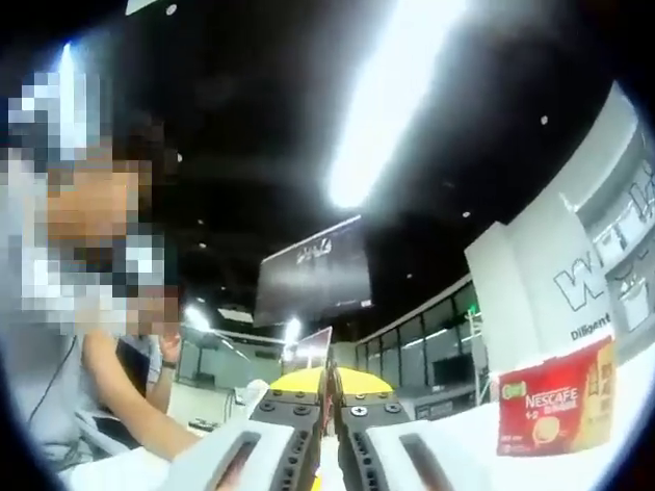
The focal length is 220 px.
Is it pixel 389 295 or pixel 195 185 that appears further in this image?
pixel 389 295

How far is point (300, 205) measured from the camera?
2.281m

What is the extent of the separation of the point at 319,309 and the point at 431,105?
67.86 inches

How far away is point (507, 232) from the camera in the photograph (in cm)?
210.9

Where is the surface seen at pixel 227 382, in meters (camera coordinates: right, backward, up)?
(-2.178, -3.690, -2.873)

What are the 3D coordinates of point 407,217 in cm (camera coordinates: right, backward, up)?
(89.1, -235.8, 32.1)

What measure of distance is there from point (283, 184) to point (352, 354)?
4.593m

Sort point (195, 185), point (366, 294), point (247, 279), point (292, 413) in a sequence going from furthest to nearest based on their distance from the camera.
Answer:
point (247, 279) → point (195, 185) → point (366, 294) → point (292, 413)

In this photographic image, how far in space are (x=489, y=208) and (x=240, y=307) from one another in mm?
4634

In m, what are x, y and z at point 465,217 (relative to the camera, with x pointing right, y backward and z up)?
(1.637, -2.253, 0.364)

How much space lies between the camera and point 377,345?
495.1 centimetres

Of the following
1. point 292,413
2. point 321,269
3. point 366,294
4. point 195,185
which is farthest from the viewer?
point 195,185

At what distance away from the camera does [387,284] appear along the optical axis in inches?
136.24

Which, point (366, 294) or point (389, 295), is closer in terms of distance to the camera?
point (366, 294)

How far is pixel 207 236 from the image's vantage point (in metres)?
2.678

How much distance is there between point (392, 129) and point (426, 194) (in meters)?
0.920

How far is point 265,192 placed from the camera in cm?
216.9

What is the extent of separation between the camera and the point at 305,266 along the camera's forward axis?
0.880m

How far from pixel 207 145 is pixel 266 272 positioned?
151.1 cm

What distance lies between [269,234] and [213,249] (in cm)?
96.5

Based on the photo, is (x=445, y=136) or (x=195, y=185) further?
(x=195, y=185)

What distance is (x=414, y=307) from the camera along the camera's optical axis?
409.2cm

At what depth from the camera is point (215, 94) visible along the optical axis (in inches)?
52.06
